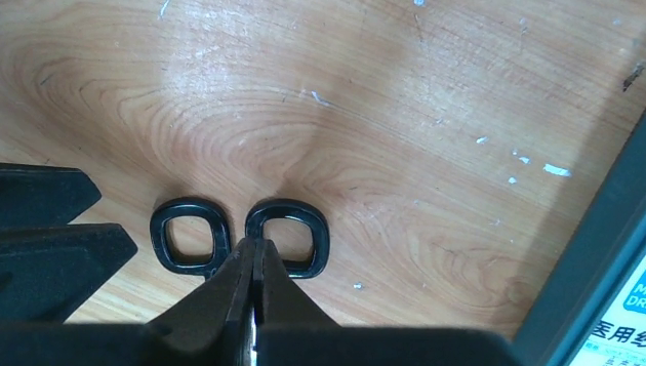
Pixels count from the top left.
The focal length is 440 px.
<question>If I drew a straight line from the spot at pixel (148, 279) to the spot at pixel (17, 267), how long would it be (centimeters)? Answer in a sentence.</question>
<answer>A straight line from the spot at pixel (148, 279) to the spot at pixel (17, 267) would be 7.6 cm long.</answer>
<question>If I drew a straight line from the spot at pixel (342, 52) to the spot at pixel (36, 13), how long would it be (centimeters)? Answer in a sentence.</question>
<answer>A straight line from the spot at pixel (342, 52) to the spot at pixel (36, 13) would be 9.9 cm long.</answer>
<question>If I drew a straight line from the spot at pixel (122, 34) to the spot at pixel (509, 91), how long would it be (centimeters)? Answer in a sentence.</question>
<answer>A straight line from the spot at pixel (122, 34) to the spot at pixel (509, 91) would be 12.1 cm long.</answer>
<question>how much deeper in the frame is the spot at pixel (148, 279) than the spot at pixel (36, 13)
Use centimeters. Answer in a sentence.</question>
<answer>From the viewpoint, the spot at pixel (148, 279) is farther than the spot at pixel (36, 13) by approximately 4.4 cm.</answer>
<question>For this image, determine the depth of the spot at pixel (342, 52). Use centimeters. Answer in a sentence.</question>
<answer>The camera sees the spot at pixel (342, 52) at a depth of 13.5 cm.</answer>
